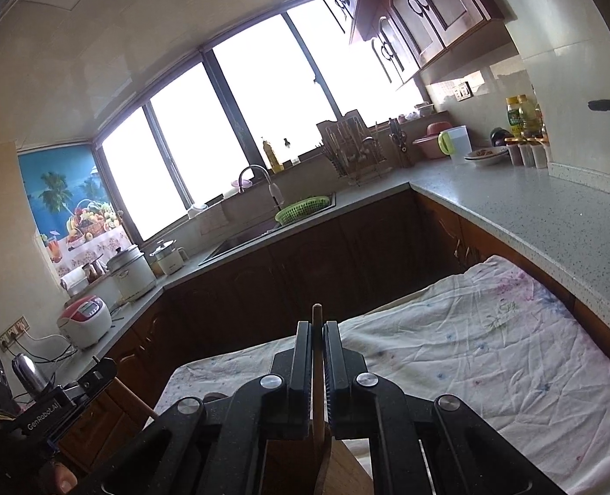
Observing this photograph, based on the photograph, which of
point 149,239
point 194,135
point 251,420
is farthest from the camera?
point 149,239

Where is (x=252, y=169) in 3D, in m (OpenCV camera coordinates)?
(-0.322, -0.478, 1.582)

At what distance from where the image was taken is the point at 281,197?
1527 millimetres

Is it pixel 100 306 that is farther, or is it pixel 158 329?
pixel 158 329

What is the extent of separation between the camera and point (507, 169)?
638mm

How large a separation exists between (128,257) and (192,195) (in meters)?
0.73

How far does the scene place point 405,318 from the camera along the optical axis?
1.263 feet

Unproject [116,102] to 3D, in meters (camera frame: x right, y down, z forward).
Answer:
(-1.480, -1.154, 1.475)

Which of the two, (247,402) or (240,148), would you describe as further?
(240,148)

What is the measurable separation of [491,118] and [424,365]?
1188 millimetres

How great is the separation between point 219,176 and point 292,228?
93.8 cm

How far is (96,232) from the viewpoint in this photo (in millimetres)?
1585

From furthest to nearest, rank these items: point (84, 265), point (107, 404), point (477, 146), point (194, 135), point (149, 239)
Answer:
1. point (149, 239)
2. point (194, 135)
3. point (84, 265)
4. point (477, 146)
5. point (107, 404)

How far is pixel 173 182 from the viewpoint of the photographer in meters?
1.80

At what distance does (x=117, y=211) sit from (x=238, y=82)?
1423 mm

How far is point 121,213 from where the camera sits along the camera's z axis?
1.87m

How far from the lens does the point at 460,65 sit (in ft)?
2.87

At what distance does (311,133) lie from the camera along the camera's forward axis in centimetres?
162.8

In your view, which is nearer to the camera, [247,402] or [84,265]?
[247,402]

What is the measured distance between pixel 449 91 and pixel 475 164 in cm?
71.7

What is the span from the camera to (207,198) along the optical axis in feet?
6.03

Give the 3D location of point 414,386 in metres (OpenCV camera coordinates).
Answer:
(0.131, 0.166, 0.270)

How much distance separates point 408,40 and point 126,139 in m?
2.07
